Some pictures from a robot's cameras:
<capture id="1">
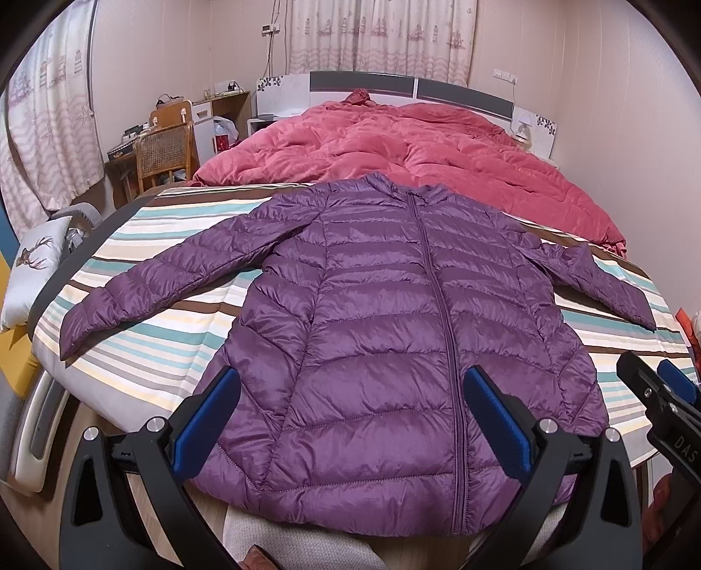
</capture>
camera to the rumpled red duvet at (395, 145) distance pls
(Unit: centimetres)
As far as I can tell, the rumpled red duvet at (395, 145) is 86.4 cm from the camera.
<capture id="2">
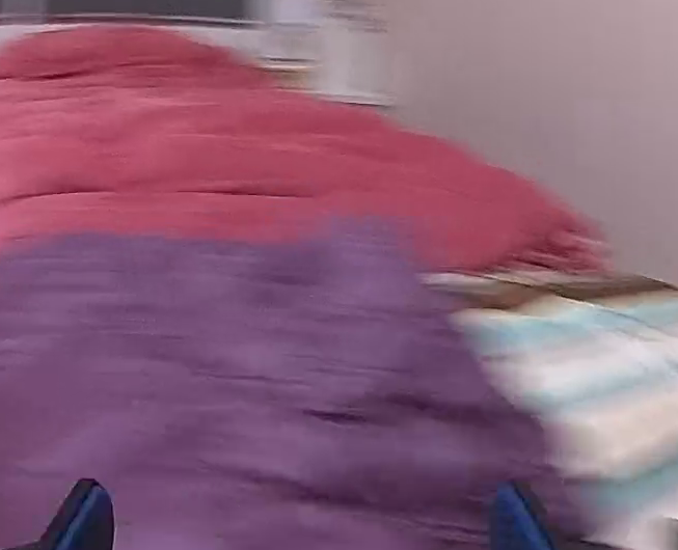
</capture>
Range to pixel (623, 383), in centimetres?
From the lens, pixel (623, 383) is about 62.1 cm away.
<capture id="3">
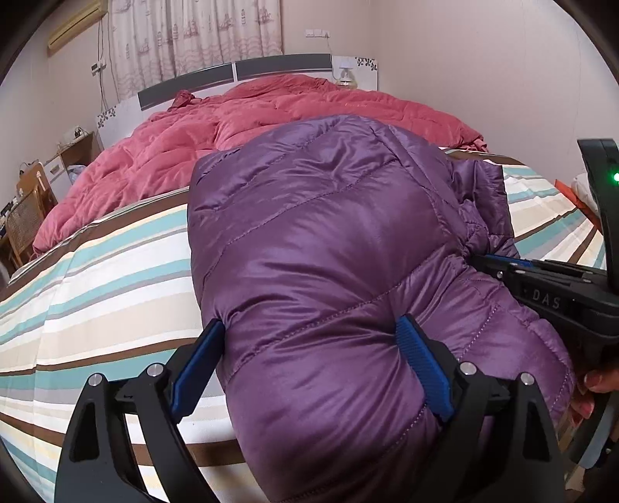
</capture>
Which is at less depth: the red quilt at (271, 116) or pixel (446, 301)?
The nearer to the camera, of the red quilt at (271, 116) and pixel (446, 301), is pixel (446, 301).
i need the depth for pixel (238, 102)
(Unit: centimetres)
Pixel (238, 102) is at a depth of 128.5 cm.
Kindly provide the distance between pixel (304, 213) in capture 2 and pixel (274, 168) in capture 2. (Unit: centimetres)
The real-world distance between pixel (304, 213) in capture 2 and pixel (274, 168) in capture 2 is approximately 16.0 cm.
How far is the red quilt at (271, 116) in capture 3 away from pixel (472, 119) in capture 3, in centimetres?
Measured in 3D, the distance from the red quilt at (271, 116) in capture 3 to pixel (472, 119) in capture 3 is 145.7 cm.
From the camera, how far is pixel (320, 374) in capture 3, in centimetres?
The image puts pixel (320, 374) in capture 3 at a depth of 9.1 cm.
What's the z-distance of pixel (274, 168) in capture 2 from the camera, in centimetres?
From where the picture was taken, pixel (274, 168) in capture 2 is about 108.1 cm away.
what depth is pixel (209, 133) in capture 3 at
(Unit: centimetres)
Along the camera's viewing axis, pixel (209, 133) in capture 3 is 69.8 cm out.
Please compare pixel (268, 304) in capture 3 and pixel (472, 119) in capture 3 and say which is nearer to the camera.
Of pixel (472, 119) in capture 3 and pixel (268, 304) in capture 3, the one nearer the lens is pixel (268, 304) in capture 3.
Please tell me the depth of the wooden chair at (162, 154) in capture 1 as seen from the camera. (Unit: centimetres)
Looking through the camera, the wooden chair at (162, 154) in capture 1 is about 111.2 cm away.
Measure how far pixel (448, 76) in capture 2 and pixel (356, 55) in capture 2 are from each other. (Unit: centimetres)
Straight-line distance, pixel (448, 76) in capture 2 to pixel (356, 55) in capture 2: 52.4 cm.
